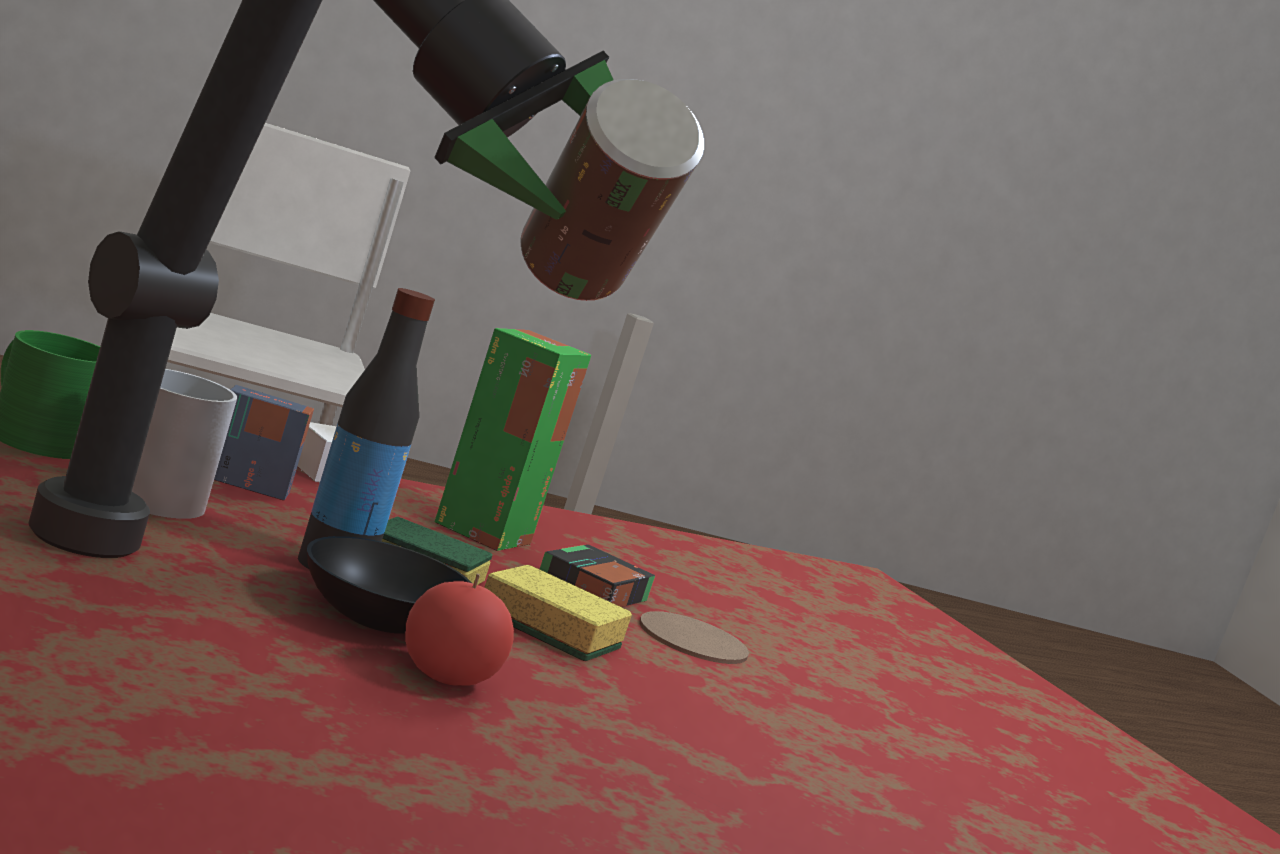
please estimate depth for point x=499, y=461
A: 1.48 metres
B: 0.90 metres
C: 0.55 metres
A: 1.48 metres
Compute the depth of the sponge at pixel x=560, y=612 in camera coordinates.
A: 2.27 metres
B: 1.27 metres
B: 1.27 metres
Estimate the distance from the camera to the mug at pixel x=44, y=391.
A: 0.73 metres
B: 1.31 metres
B: 1.31 metres
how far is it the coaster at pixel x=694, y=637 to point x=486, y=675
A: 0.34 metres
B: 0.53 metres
A: 0.34 metres
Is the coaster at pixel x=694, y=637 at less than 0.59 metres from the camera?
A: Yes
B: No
B: No
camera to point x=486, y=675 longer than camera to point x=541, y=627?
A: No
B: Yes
A: No
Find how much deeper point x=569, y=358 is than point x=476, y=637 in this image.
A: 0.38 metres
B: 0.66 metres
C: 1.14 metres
A: 0.38 metres
